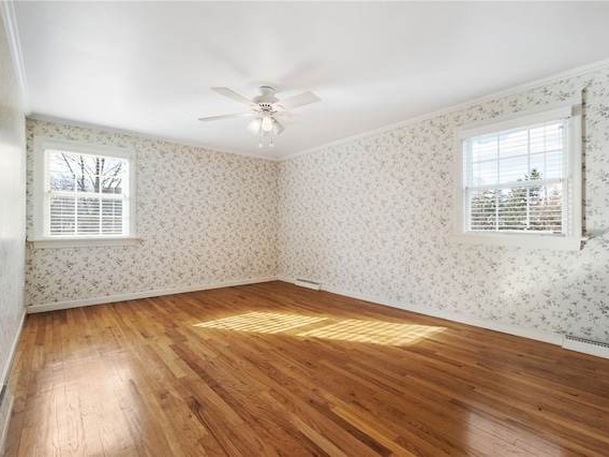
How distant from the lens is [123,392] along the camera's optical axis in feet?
6.74

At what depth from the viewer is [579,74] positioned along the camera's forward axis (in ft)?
8.81

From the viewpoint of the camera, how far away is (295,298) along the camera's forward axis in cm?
468

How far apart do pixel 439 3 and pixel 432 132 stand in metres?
1.98

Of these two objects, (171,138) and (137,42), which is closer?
(137,42)

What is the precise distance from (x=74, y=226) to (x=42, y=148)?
105 centimetres

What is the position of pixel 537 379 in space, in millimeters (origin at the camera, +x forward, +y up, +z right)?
(2190, -1096, 1698)

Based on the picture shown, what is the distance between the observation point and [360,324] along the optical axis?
3.45m

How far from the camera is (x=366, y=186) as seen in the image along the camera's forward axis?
455 centimetres

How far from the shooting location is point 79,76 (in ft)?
9.46

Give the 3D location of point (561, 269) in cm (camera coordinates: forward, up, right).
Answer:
(278, -38, 238)

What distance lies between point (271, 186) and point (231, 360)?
414 cm

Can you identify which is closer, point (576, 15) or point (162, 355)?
point (576, 15)

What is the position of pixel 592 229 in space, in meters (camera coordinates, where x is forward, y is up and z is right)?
(2.63, -0.01, 2.53)

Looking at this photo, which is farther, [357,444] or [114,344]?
[114,344]

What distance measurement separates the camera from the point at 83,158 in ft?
14.2

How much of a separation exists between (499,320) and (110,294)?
5005 mm

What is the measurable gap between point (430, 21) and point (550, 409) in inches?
102

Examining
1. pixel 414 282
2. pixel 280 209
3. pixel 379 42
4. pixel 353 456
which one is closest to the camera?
pixel 353 456

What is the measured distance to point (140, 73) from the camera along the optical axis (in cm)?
281

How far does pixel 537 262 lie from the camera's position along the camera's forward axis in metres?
2.92

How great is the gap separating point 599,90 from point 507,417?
2.82 meters

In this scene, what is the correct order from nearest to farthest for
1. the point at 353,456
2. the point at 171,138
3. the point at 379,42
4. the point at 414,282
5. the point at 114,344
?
the point at 353,456, the point at 379,42, the point at 114,344, the point at 414,282, the point at 171,138
